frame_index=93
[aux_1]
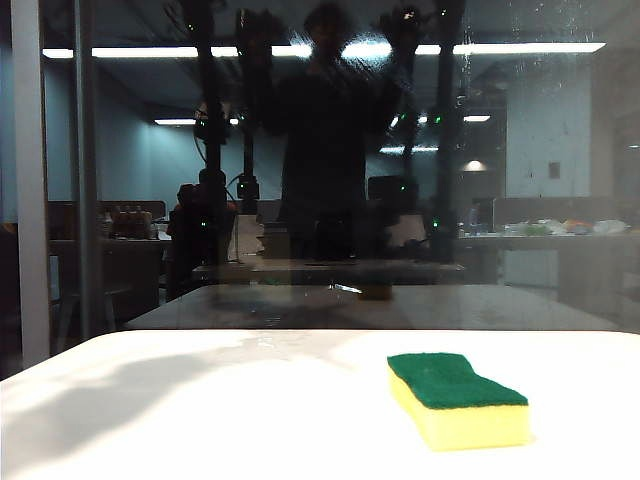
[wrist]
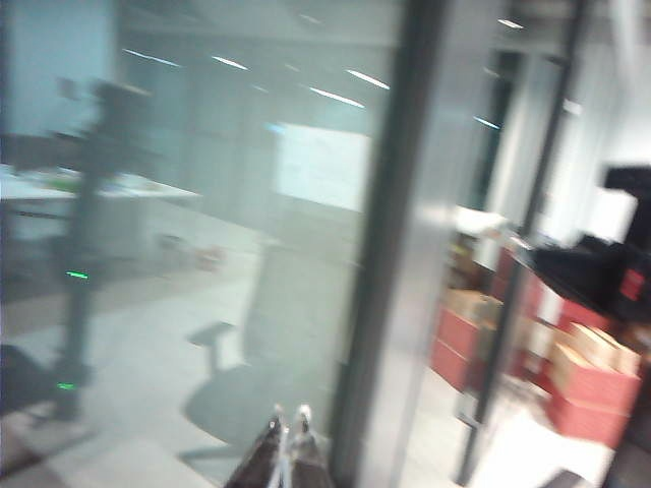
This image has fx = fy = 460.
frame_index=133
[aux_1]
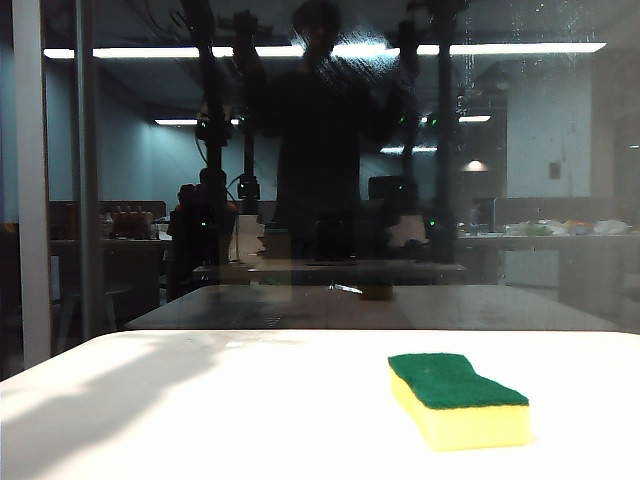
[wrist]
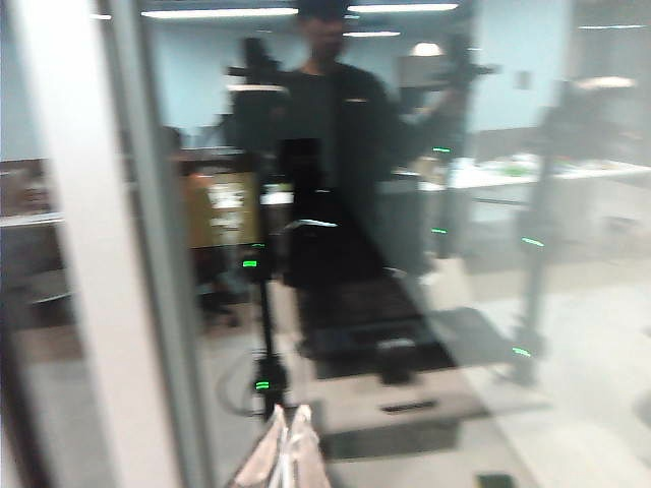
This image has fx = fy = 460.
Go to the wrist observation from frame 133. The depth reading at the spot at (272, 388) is 40 inches.
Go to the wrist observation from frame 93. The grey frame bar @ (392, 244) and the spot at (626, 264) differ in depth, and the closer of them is the spot at (626, 264).
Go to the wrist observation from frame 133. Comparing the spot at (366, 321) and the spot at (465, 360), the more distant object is the spot at (366, 321).
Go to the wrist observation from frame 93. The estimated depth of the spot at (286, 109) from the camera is 29 inches.
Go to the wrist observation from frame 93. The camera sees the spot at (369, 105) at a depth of 31 inches.
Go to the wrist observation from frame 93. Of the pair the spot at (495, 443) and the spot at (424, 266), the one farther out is the spot at (495, 443).
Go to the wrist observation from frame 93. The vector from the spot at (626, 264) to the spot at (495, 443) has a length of 96 inches.
